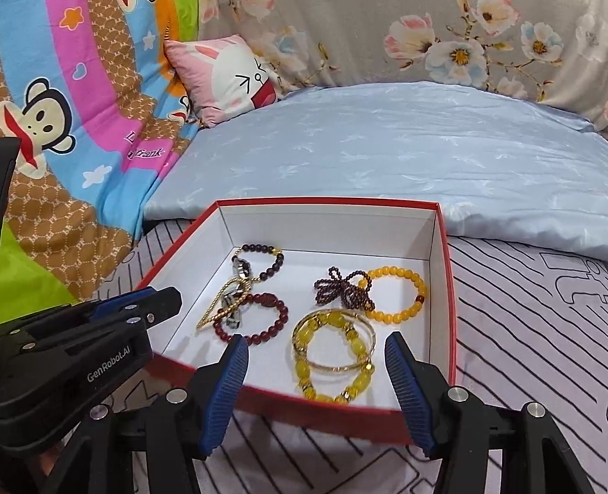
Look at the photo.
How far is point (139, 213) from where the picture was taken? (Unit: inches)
The camera is 16.3 inches from point (139, 213).
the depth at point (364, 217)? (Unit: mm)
Estimated at 258 millimetres.
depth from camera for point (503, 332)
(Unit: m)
Looks like 0.180 metres.
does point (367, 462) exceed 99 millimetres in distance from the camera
yes
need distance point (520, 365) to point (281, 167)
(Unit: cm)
~38.6 centimetres
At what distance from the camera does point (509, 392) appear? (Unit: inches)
I'd estimate 5.5 inches.
